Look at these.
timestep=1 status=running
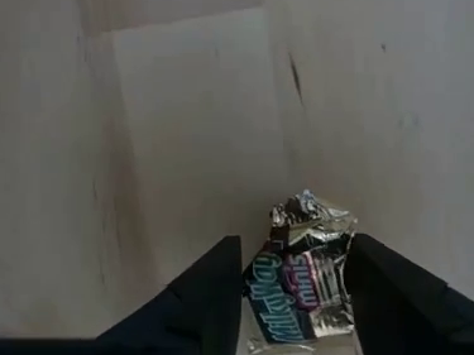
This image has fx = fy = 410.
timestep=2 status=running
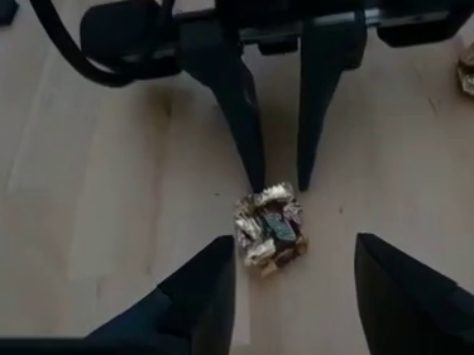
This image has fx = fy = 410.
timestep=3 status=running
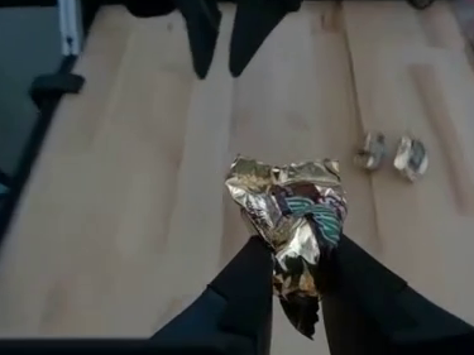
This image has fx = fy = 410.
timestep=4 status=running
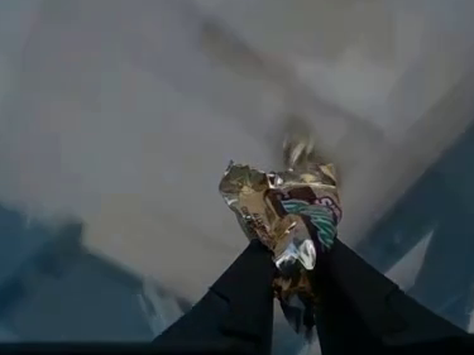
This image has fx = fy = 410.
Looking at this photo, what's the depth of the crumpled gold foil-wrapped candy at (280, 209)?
About 103 millimetres.
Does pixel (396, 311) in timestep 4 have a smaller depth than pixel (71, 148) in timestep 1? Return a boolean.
True
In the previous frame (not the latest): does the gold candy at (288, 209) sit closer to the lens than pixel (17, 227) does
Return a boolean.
True
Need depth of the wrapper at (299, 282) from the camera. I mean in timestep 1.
About 98 millimetres.
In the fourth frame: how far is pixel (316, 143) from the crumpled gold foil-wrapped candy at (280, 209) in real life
About 155 millimetres.
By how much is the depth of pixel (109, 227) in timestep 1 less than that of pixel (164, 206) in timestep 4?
173 millimetres.
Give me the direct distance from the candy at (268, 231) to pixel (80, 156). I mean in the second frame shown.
About 125 millimetres.
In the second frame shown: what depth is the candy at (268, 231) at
About 189 millimetres.
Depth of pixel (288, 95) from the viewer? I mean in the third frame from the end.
About 248 millimetres.
